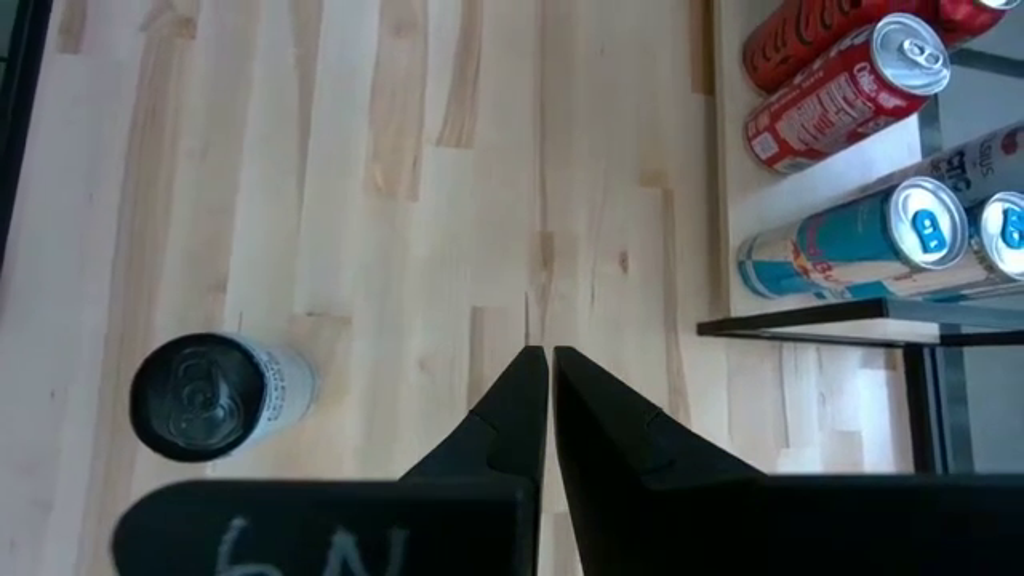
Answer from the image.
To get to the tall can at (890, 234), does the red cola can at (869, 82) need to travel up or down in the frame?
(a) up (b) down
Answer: b
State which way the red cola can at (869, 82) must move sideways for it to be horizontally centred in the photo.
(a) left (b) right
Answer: a
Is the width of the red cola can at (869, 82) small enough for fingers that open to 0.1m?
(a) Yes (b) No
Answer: a
